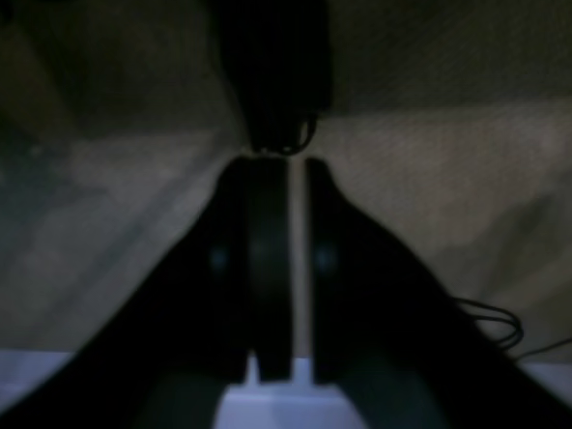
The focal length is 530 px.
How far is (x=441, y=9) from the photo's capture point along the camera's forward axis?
0.585 meters

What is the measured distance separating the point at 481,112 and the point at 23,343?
1.155 meters

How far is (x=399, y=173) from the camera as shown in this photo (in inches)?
29.69

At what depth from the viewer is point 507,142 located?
2.283ft

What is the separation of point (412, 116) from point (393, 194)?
0.137 meters

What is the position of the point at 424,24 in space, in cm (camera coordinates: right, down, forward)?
(15.5, -21.1, 59.9)

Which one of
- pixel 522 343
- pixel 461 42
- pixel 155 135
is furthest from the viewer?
pixel 522 343

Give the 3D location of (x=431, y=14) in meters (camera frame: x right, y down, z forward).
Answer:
(0.161, -0.219, 0.591)

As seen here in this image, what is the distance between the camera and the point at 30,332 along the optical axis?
123.3cm

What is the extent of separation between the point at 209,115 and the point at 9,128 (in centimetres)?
31.6

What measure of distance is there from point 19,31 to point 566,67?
66.6cm

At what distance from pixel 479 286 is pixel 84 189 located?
687 millimetres

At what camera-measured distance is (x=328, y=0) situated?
593mm

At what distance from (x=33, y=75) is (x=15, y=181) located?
223mm

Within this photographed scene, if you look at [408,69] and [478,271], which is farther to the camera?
[478,271]

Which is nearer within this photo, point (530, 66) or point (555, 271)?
point (530, 66)

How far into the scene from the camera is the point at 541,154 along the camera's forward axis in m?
0.702

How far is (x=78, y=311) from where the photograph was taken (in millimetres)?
1143

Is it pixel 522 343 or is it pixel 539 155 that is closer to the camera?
pixel 539 155

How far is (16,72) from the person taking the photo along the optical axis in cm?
72.6

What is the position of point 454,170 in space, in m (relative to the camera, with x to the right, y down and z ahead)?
(0.236, -0.060, 0.740)

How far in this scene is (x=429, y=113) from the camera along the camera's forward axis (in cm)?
67.8

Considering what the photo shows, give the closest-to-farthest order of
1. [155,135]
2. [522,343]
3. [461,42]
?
[461,42], [155,135], [522,343]
